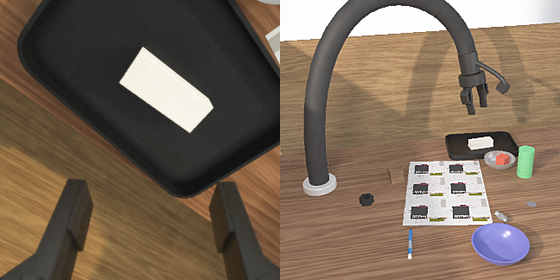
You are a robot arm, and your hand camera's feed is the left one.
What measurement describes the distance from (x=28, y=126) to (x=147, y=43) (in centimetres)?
39.2

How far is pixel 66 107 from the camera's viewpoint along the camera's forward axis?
8.83 inches

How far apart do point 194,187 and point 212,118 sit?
8.4 centimetres

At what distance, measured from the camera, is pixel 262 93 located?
194 millimetres

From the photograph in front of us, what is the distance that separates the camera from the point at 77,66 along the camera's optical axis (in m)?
0.200

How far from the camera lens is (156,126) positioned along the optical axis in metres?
0.221

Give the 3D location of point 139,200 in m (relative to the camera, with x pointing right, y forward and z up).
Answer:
(-0.001, 0.555, -0.150)

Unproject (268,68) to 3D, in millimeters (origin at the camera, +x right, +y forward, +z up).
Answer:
(110, 183, 61)

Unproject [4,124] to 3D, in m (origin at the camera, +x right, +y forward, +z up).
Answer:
(-0.262, 0.453, 0.030)

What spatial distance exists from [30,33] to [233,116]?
7.41 inches

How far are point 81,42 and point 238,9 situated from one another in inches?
4.88

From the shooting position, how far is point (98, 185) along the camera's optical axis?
500 millimetres

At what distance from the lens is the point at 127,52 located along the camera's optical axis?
190mm

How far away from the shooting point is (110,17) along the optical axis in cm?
17.8

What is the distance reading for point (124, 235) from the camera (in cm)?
45.2

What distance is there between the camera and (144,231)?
1.623ft
